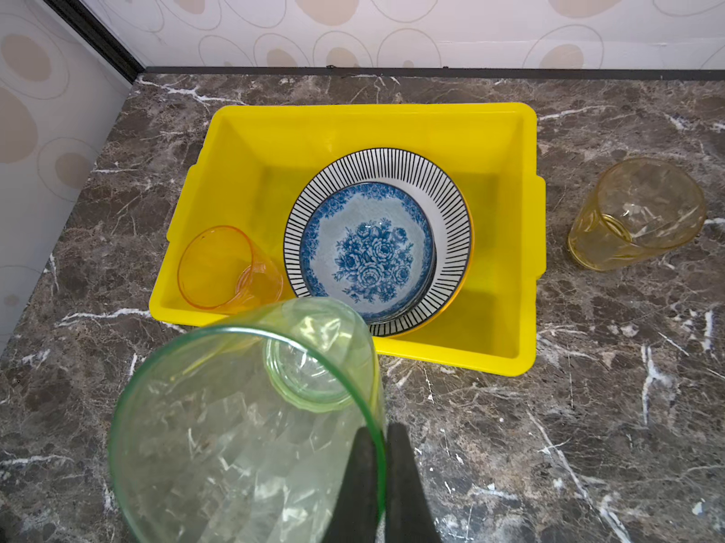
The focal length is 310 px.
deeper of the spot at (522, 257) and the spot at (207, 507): spot at (522, 257)
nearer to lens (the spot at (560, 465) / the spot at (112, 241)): spot at (560, 465)
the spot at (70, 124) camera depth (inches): 22.3
